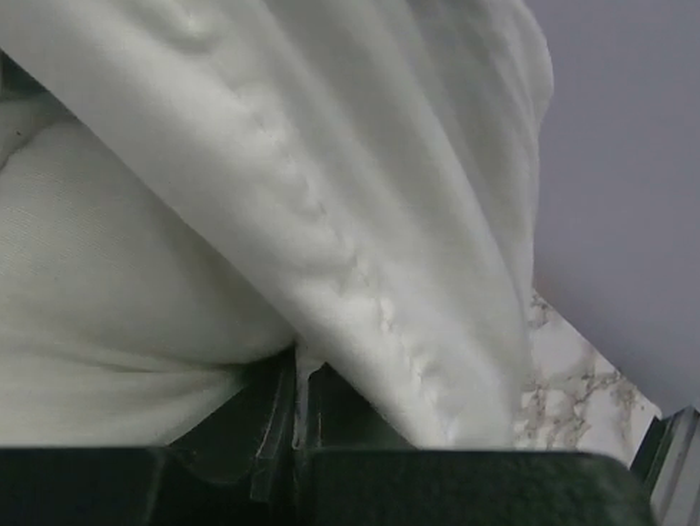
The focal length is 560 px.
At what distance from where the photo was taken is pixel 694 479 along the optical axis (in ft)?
1.858

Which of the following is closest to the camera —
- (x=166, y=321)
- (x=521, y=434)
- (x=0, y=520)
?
(x=0, y=520)

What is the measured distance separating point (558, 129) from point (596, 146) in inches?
1.72

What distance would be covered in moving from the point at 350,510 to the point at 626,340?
0.703m

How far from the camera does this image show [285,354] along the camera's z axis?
0.428 feet

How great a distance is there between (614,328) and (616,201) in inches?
5.93

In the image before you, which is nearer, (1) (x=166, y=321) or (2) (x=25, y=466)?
(2) (x=25, y=466)

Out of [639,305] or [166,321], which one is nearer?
[166,321]

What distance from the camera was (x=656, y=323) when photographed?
24.66 inches

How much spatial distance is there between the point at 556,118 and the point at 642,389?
0.330 metres

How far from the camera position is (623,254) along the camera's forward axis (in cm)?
62.5

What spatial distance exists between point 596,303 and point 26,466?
700mm

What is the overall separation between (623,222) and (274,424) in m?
0.613

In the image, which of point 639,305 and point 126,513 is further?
point 639,305

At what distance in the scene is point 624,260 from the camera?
0.625 m

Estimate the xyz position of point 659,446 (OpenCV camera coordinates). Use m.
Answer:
(0.321, 0.190, 0.579)

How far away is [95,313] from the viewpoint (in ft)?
0.413

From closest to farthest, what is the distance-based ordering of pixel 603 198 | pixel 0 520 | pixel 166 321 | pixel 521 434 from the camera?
1. pixel 0 520
2. pixel 166 321
3. pixel 521 434
4. pixel 603 198

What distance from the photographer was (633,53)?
559 millimetres

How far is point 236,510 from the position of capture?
0.169ft

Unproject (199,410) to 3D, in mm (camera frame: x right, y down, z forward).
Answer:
(-35, 35, 130)

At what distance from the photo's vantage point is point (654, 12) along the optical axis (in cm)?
53.8

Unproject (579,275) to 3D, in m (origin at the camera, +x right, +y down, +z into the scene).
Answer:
(0.268, 0.015, 0.662)
